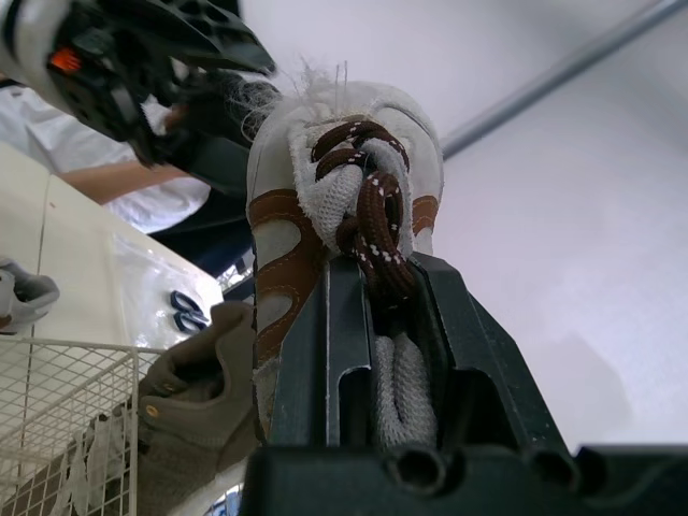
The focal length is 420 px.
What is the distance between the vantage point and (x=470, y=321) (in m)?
0.069

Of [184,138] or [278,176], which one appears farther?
[184,138]

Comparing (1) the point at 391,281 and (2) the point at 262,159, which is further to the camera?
(2) the point at 262,159

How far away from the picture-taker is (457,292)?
0.073 m

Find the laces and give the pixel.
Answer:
[371,215]

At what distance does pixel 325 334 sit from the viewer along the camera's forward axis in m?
0.067

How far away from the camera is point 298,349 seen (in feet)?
0.217

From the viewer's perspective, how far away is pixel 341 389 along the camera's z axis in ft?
0.198

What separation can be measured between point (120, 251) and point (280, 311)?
665mm

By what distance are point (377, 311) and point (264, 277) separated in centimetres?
3.8

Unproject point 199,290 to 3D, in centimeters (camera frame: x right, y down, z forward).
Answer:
(-28.0, 6.6, 81.2)

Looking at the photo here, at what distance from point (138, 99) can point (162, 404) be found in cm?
17.9

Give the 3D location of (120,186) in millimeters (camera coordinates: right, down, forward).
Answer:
(-445, -140, 833)

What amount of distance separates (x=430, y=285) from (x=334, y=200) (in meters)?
0.026

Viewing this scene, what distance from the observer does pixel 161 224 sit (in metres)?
0.933

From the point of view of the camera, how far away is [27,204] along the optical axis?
0.556 m

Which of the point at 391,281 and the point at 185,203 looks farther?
the point at 185,203

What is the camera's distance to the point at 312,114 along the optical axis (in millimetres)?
119
